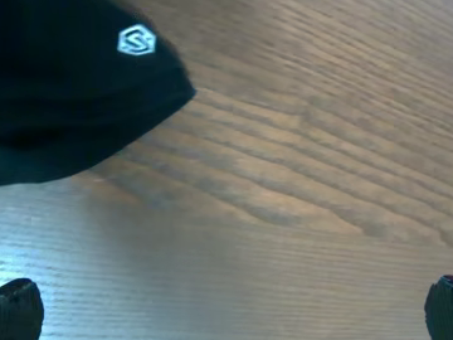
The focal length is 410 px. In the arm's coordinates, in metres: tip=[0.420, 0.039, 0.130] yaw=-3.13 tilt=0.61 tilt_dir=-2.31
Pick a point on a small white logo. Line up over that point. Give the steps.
Small white logo: at (136, 38)
Going straight down, the gripper lands at: (123, 210)
Offset right in the image ~ 0.004 m
Offset up in the image ~ 0.089 m
Image right, in the arm's axes = (cos(yaw), sin(yaw)) = (cos(-3.13), sin(-3.13)) = (-1.000, -0.012)
Image up, in the arm's axes = (-sin(yaw), cos(yaw)) = (0.012, -1.000)
Move = offset right * image right + offset up * image up = 0.004 * (-1.000, -0.012) + 0.089 * (0.012, -1.000) = (-0.003, -0.089) m
New position = tip + move = (0.420, 0.039) + (-0.003, -0.089) = (0.417, -0.050) m
Length of the move = sqrt((-0.003)**2 + (-0.089)**2) = 0.089 m
Lined up before moving (within 0.02 m)? 0.089 >= 0.02, so no
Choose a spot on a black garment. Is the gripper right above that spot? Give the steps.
Black garment: at (19, 121)
Going straight down, the gripper lands at: (123, 210)
Offset right in the image ~ -0.048 m
Offset up in the image ~ 0.046 m
Image right, in the arm's axes = (cos(yaw), sin(yaw)) = (cos(-3.13), sin(-3.13)) = (-1.000, -0.012)
Image up, in the arm's axes = (-sin(yaw), cos(yaw)) = (0.012, -1.000)
Move = offset right * image right + offset up * image up = -0.048 * (-1.000, -0.012) + 0.046 * (0.012, -1.000) = (0.049, -0.045) m
New position = tip + move = (0.420, 0.039) + (0.049, -0.045) = (0.469, -0.006) m
Length of the move = sqrt(0.049**2 + (-0.045)**2) = 0.067 m
Lined up (within 0.02 m)? 0.067 >= 0.02, so no
